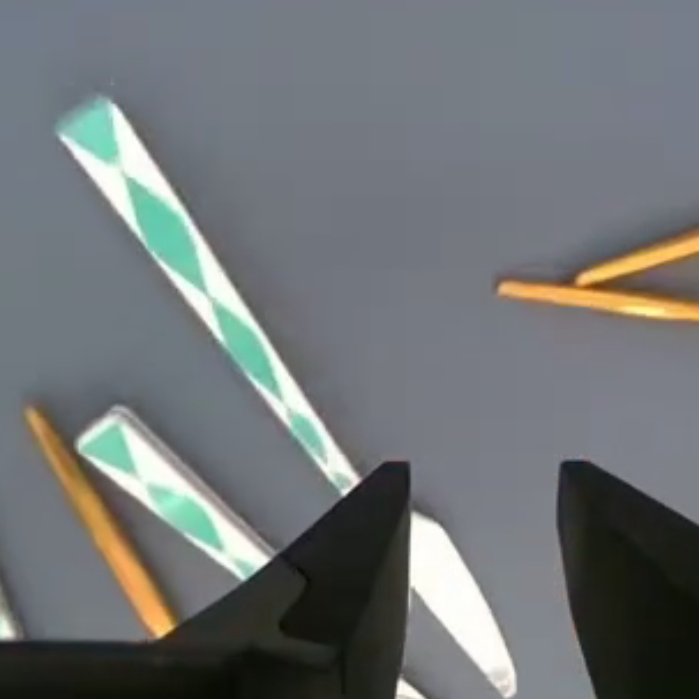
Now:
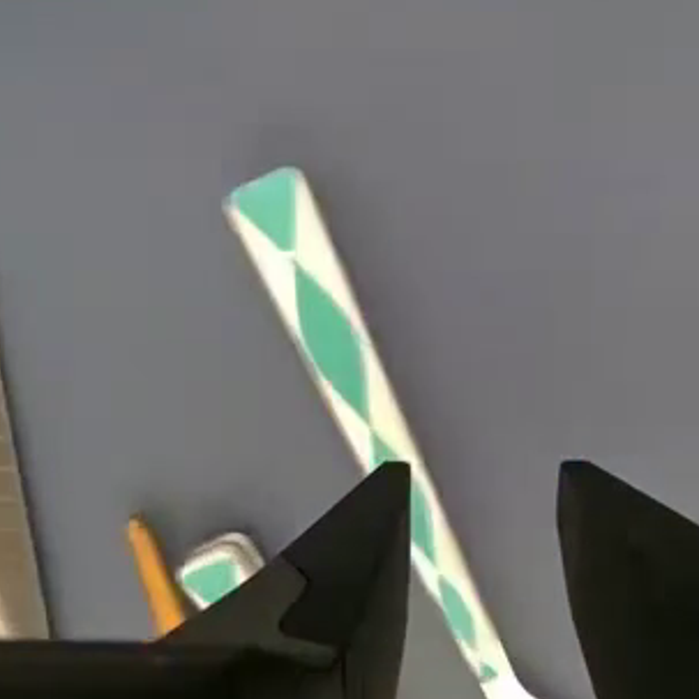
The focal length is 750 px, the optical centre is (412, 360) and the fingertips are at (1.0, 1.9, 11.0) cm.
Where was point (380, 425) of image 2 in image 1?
[217, 293]
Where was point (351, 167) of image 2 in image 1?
[154, 86]
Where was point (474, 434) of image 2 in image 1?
[293, 290]
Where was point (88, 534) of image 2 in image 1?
out of view
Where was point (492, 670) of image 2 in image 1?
[344, 477]
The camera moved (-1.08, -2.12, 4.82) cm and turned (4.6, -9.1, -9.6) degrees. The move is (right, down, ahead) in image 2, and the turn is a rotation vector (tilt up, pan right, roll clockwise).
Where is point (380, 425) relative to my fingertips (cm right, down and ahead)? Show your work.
Match in image 1: (217, 293)
Lens distortion: small
With the camera's turn undone = (217, 293) rotated by (-4.6, 9.1, 9.6) degrees = (349, 333)
Disparity in y = 333 - 425 = -92 px
Pixels from centre = 333 - 360 = -27 px
Depth = (focal length · move down - pixels from centre · move ahead) / disparity = (750 · (-2.12) - (-27) · 4.82) / (-92) = (-1590 - (-130.14)) / (-92) = -1459.86 / (-92) = 15.9 cm
Right of the camera = (x - centre x) · depth / focal length = (380 - 412) · 15.9 / 750 = -0.7 cm
Down from the camera = (y - centre y) · depth / focal length = (425 - 360) · 15.9 / 750 = 1.4 cm
Offset = (right, down, depth) - fingertips = (-0.7, 1.4, 15.9) - (1.0, 1.9, 11.0) = (-1.7, -0.5, 4.9) cm
Between the fingers? no
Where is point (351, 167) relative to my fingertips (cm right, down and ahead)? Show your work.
Match in image 1: (154, 86)
Lens distortion: small, but the point shifts too little to triangulate reliably
Depth ≈ 14.6 cm
Right of the camera = (x - centre x) · depth / focal length = (351 - 412) · 14.6 / 750 = -1.2 cm
Down from the camera = (y - centre y) · depth / focal length = (167 - 360) · 14.6 / 750 = -3.8 cm
Offset = (right, down, depth) - fingertips = (-1.2, -3.8, 14.6) - (1.0, 1.9, 11.0) = (-2.2, -5.7, 3.6) cm
Between the fingers? no
